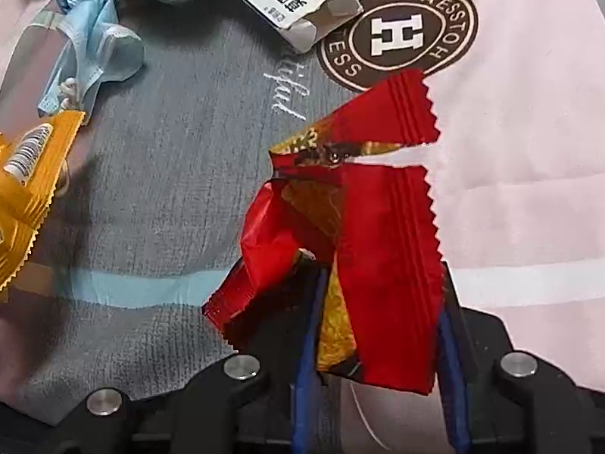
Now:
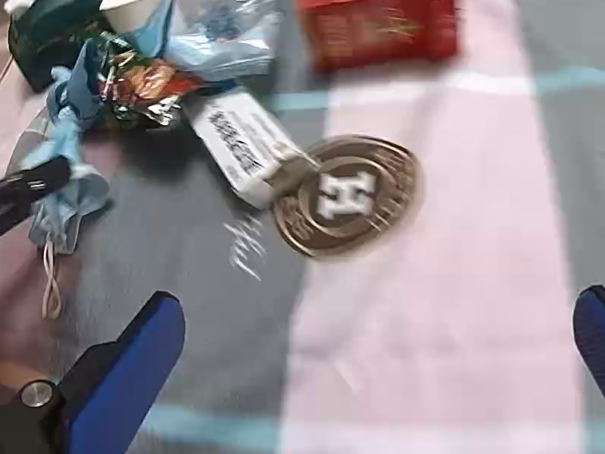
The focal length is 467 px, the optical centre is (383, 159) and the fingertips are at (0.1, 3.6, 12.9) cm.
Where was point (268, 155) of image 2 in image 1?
out of view
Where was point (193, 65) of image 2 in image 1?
out of view
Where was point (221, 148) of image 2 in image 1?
out of view
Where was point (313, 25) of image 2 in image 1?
out of view
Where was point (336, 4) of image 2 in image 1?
out of view
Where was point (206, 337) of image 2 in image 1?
[247, 187]
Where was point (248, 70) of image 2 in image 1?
out of view
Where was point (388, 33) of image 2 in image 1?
out of view
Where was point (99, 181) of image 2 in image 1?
[125, 41]
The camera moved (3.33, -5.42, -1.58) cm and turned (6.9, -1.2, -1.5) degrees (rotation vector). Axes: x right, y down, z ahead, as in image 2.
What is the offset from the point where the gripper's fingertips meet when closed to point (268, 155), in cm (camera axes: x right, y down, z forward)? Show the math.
Same point in image 1: out of view, so can't triangulate
Depth by eye: about 24.6 cm
Right of the camera = (x - centre x) * depth / focal length = (268 - 383) * 24.6 / 467 = -6.1 cm
Down from the camera = (y - centre y) * depth / focal length = (155 - 159) * 24.6 / 467 = -0.2 cm
Offset = (right, down, depth) - fingertips = (-6.1, -0.2, 24.6) - (0.1, 3.6, 12.9) = (-6.2, -3.8, 11.7) cm
Between the fingers? no
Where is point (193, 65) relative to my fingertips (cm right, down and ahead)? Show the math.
Same point in image 1: out of view, so can't triangulate
Depth by eye: about 26.9 cm
Right of the camera: about -11.8 cm
Down from the camera: about -5.9 cm
Offset = (right, down, depth) - fingertips = (-11.8, -5.9, 26.9) - (0.1, 3.6, 12.9) = (-11.9, -9.5, 14.0) cm
Between the fingers? no
